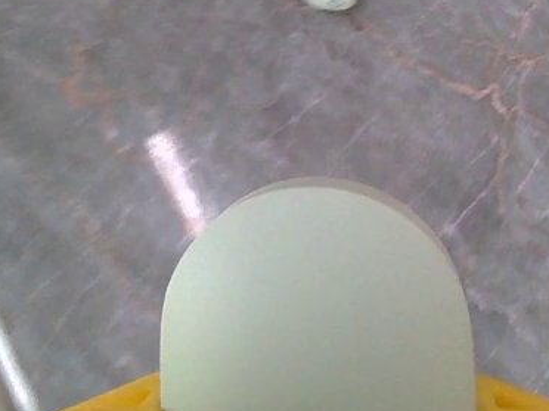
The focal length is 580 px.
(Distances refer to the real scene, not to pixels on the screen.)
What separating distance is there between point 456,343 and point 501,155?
0.153 meters

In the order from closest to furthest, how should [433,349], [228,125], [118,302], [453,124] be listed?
[433,349]
[453,124]
[228,125]
[118,302]

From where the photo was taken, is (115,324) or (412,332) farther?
(115,324)

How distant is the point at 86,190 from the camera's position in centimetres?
26.3

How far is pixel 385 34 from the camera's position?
0.712ft

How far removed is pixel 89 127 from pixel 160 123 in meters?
0.035

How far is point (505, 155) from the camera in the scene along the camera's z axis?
0.205 m

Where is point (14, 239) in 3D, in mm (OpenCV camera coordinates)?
(-119, 15, 277)

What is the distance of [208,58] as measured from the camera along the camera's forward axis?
0.241 meters

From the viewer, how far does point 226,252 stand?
0.073m

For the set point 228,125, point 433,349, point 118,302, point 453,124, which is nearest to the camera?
point 433,349

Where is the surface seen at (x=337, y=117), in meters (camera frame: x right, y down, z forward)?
(0.025, -0.035, 0.225)

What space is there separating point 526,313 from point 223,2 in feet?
0.561

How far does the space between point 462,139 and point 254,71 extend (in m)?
0.087

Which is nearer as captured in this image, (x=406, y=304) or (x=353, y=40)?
(x=406, y=304)

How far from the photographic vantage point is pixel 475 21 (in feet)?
0.676

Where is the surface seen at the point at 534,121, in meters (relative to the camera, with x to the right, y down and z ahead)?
(0.095, -0.031, 0.201)

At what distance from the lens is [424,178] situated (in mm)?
215

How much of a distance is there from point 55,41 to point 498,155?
19.7 centimetres

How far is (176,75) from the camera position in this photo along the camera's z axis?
0.246 meters

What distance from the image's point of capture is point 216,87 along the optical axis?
241 mm

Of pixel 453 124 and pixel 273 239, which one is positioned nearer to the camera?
pixel 273 239

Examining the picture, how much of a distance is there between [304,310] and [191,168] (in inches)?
7.12
